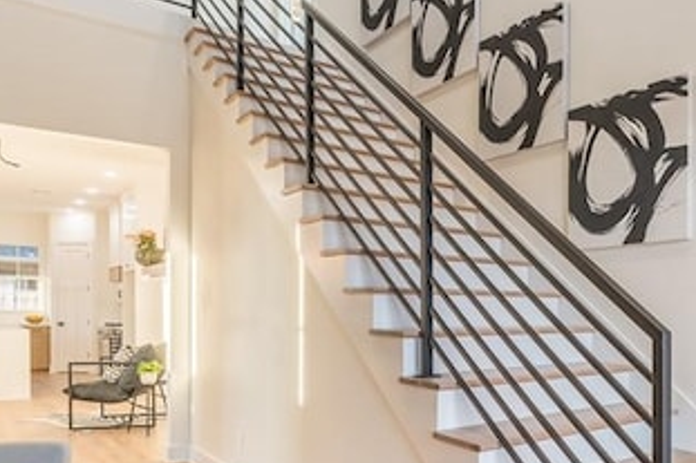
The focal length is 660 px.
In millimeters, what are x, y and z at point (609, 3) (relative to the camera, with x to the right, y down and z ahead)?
(1246, -1073, 3143)

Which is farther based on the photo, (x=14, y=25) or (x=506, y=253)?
(x=14, y=25)

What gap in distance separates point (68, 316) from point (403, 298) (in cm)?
1026

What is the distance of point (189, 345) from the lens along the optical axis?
4.89m

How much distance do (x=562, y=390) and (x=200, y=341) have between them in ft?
9.26

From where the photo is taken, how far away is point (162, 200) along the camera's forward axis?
26.3ft

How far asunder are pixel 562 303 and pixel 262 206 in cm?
173

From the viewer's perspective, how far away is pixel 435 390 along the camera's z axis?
222 cm

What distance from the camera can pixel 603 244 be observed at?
117 inches

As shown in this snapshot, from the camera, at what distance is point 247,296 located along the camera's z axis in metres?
3.99

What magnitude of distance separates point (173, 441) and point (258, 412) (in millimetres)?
1393

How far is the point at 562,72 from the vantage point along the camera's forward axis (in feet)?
10.9

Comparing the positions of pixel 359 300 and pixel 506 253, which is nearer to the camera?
pixel 359 300

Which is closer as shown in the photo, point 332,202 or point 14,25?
point 332,202

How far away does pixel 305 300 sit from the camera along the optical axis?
10.8ft

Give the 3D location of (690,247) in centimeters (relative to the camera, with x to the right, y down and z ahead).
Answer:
(144, 6, 261)

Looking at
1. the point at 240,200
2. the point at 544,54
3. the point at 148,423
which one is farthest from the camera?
the point at 148,423

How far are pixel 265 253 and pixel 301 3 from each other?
136 cm

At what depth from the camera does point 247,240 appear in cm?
405

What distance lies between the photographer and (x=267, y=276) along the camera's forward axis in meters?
3.76

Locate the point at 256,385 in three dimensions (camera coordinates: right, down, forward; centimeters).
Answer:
(-50, 88, 378)

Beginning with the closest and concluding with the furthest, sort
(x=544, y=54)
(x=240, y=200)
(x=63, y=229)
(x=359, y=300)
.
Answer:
(x=359, y=300) < (x=544, y=54) < (x=240, y=200) < (x=63, y=229)

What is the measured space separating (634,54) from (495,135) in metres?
0.91
